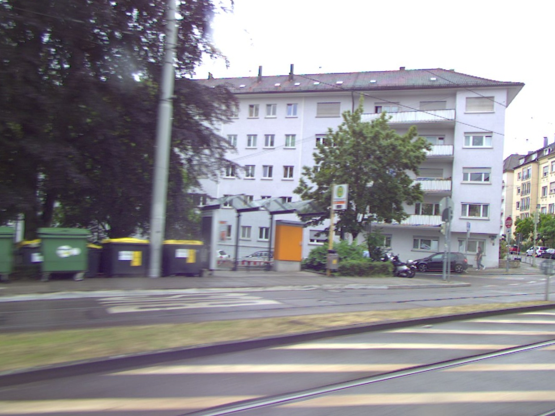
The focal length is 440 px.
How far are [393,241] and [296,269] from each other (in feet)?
74.4

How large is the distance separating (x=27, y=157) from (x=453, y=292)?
1368 cm

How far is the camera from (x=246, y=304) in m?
9.81

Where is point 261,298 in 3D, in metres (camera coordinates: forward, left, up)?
(10.83, 0.41, -2.16)

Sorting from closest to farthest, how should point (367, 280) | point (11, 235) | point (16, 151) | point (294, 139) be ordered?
1. point (11, 235)
2. point (16, 151)
3. point (367, 280)
4. point (294, 139)

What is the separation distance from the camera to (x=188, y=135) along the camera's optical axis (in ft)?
49.4

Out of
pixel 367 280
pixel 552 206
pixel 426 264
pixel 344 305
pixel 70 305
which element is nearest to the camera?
pixel 70 305

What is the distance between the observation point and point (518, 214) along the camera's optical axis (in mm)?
77393

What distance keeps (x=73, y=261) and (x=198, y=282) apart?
3452mm

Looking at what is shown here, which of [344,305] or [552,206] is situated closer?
[344,305]

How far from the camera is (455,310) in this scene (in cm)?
886

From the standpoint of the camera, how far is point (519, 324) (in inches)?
315

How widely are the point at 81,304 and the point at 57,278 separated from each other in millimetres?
3278

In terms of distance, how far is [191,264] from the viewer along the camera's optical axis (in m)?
14.4

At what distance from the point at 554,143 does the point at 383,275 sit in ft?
244

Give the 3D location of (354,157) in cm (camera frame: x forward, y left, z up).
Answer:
(2536, -436, 274)

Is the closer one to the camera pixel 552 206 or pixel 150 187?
pixel 150 187

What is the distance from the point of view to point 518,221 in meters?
75.2

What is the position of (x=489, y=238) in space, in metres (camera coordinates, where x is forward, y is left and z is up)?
(36.82, -17.48, -2.45)

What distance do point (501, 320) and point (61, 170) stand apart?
12018mm

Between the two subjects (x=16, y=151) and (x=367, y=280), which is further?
(x=367, y=280)

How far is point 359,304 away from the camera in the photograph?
10.3m

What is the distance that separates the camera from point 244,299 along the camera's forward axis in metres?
10.6
